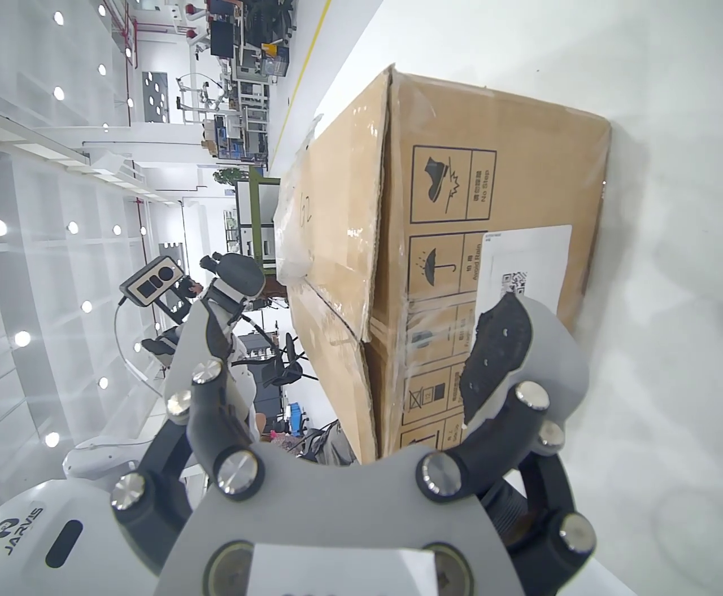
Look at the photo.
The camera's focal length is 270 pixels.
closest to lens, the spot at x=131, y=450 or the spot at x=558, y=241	the spot at x=558, y=241
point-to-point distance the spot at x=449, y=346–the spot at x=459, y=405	4.8cm
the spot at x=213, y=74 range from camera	460.8cm
